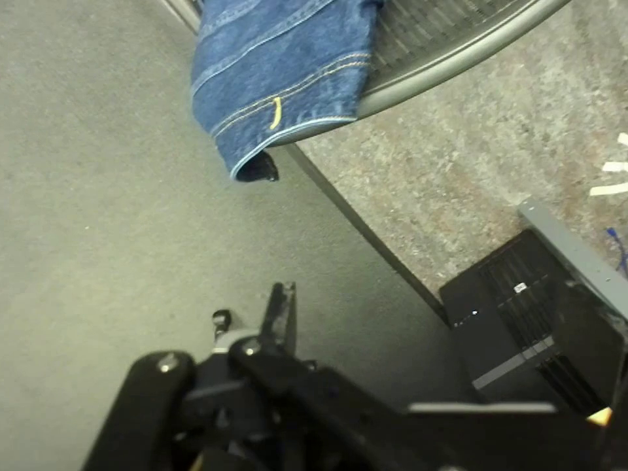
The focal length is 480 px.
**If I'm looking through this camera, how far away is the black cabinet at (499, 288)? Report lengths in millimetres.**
1291 mm

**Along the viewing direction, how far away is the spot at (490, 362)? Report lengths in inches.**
44.3 in

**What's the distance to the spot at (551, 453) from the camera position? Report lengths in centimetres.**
8.2 cm

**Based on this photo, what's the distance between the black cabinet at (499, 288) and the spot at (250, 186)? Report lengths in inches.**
29.6 in

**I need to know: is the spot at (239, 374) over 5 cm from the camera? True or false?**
true

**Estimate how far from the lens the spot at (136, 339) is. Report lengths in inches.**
63.7 in

